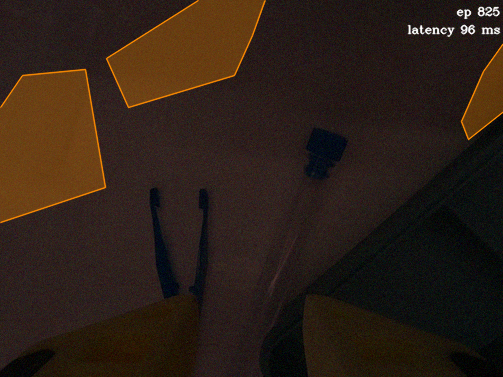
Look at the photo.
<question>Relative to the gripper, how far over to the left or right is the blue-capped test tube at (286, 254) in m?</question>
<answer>Right: 0.017 m</answer>
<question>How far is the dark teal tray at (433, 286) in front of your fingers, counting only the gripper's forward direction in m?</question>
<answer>0.054 m</answer>
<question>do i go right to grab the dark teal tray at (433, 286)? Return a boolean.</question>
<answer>True</answer>
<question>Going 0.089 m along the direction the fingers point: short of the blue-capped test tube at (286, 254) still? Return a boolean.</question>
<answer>False</answer>
